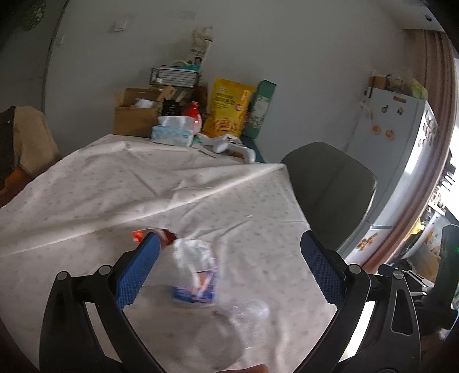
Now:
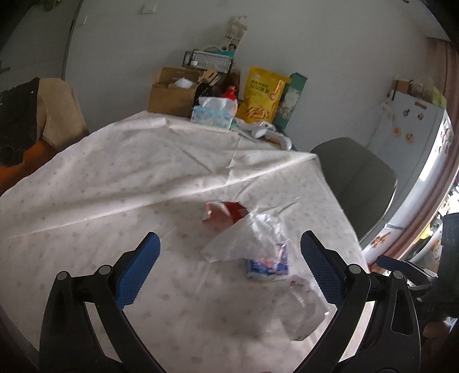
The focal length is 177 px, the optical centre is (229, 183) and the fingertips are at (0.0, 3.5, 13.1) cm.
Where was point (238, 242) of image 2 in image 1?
[162, 268]
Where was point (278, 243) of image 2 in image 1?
[203, 271]
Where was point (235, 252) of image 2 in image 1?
[159, 278]
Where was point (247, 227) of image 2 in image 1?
[170, 254]
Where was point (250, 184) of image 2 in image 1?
[196, 205]
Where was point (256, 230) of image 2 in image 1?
[178, 258]
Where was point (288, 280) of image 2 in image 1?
[210, 309]
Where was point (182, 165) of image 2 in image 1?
[131, 191]
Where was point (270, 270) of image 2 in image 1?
[193, 298]
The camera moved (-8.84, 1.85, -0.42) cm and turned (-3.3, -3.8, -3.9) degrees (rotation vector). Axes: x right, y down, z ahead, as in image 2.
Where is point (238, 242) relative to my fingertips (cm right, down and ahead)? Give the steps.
Match in image 1: (162, 268)
Lens distortion: too large to triangulate
Estimated depth ≈ 20.1 cm
Right of the camera ≈ 1.2 cm
Down from the camera ≈ 6.9 cm
Offset = (right, down, depth) - fingertips = (1.2, 6.9, 20.1) - (0.0, 3.5, 13.1) = (1.2, 3.4, 7.0) cm
Is that point where the fingertips would close? no
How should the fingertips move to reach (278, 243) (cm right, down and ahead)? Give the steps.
Match in image 1: (203, 271)
Lens distortion: too large to triangulate
Estimated depth ≈ 20.7 cm
Right of the camera ≈ 6.1 cm
Down from the camera ≈ 7.5 cm
Offset = (right, down, depth) - fingertips = (6.1, 7.5, 20.7) - (0.0, 3.5, 13.1) = (6.1, 4.0, 7.6) cm
Is that point where the fingertips would close? no
